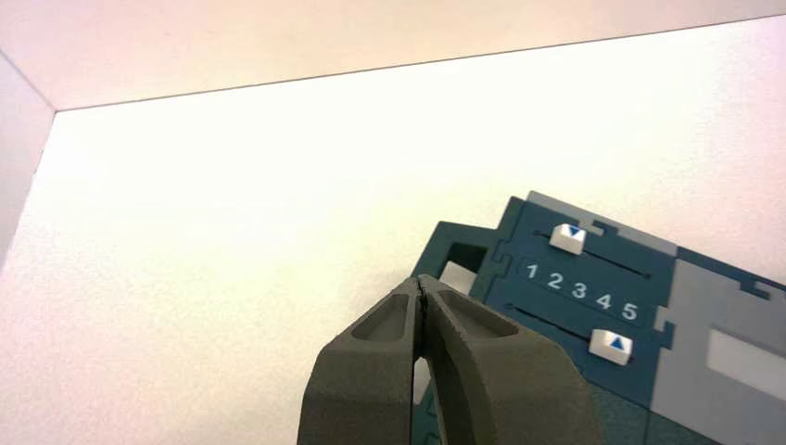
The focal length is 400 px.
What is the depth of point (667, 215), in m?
0.365
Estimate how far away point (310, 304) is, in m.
0.331
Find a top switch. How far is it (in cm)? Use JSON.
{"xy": [568, 235], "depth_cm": 24.2}
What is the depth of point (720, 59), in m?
0.473
